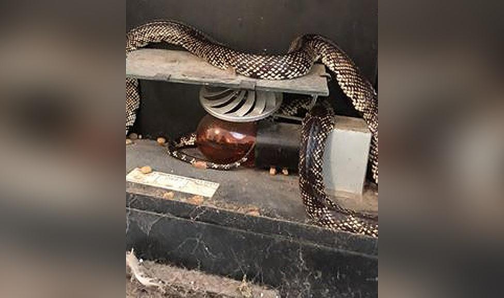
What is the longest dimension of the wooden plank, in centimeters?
21.0
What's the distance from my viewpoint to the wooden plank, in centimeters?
81.7
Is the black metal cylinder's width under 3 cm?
No
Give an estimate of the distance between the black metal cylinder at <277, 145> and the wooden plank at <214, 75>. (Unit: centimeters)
10.2
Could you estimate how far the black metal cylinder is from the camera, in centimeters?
84.6
